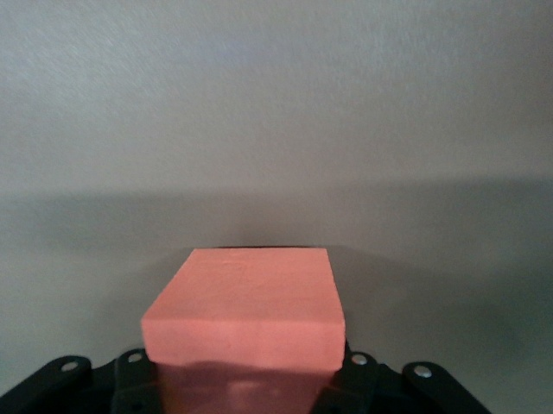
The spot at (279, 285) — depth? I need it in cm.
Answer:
I'd estimate 12.6 cm.
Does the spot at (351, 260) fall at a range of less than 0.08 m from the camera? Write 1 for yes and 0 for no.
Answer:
0
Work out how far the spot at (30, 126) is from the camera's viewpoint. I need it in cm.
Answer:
Its depth is about 15.6 cm.
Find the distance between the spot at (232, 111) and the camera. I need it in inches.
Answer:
Around 5.9 in.
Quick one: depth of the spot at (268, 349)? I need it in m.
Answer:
0.107 m.
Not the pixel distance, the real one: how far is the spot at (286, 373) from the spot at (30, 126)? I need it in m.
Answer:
I'd say 0.158 m.
